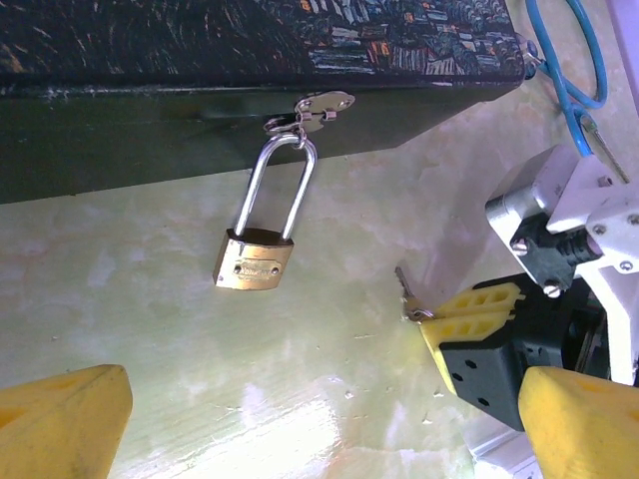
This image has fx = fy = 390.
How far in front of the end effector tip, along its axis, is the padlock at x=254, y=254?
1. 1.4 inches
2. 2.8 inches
2
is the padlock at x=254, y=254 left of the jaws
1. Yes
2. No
1
